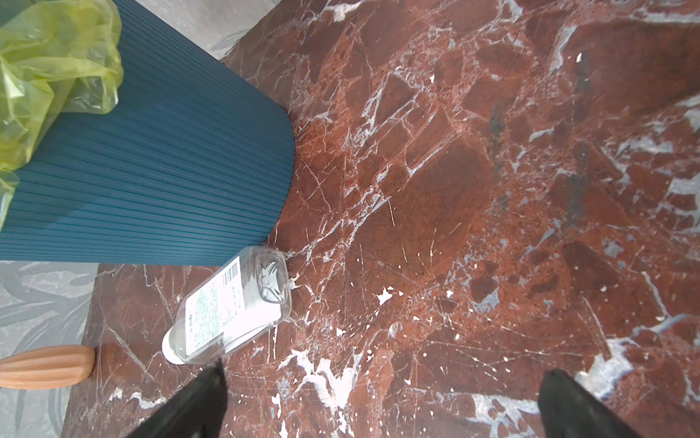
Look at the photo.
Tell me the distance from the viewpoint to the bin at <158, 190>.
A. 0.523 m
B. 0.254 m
B
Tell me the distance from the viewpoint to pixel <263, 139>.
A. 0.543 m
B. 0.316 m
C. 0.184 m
B
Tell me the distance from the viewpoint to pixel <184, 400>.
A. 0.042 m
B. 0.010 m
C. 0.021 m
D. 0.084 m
D
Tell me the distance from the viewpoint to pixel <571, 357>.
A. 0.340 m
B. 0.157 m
B
